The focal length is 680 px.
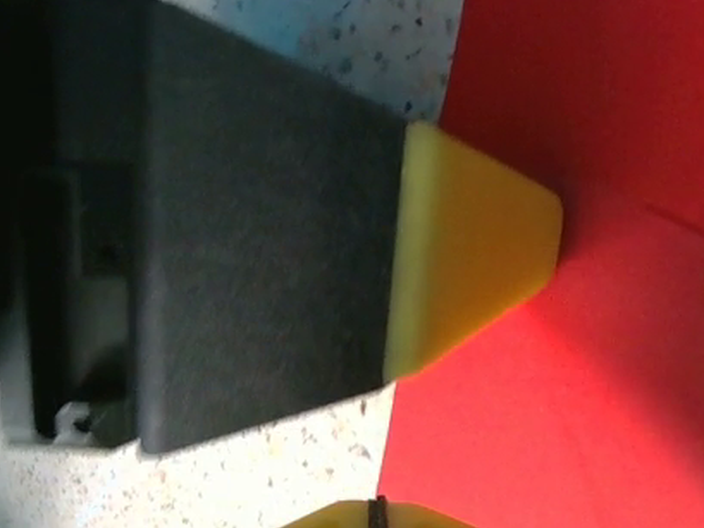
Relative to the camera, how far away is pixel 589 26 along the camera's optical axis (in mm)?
105

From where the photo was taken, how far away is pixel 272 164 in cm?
8.2

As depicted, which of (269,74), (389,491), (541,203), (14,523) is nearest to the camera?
(269,74)

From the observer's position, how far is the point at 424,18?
0.414 ft

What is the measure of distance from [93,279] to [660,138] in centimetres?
8.4

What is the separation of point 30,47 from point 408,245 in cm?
5.5

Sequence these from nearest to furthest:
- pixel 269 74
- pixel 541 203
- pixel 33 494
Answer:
pixel 269 74, pixel 541 203, pixel 33 494

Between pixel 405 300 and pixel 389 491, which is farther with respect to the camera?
pixel 389 491

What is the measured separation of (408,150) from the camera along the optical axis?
0.083 metres

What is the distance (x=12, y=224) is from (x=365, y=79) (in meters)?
0.076

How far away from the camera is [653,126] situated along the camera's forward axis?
101mm

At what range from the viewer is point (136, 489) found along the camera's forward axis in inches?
10.38

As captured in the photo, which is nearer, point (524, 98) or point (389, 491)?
point (524, 98)

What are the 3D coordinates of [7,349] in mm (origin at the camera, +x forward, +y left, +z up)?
(93, 47, -12)

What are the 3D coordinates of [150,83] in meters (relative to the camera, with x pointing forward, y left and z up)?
(0.078, 0.023, 0.020)

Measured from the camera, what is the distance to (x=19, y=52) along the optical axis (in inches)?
3.37

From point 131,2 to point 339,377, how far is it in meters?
0.052

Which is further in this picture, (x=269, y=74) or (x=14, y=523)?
(x=14, y=523)

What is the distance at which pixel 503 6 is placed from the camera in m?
0.114

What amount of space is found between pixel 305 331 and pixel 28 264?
3.8 centimetres

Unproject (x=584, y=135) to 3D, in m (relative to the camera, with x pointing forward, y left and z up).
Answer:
(0.109, -0.038, 0.021)

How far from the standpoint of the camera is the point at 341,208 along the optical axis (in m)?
0.084
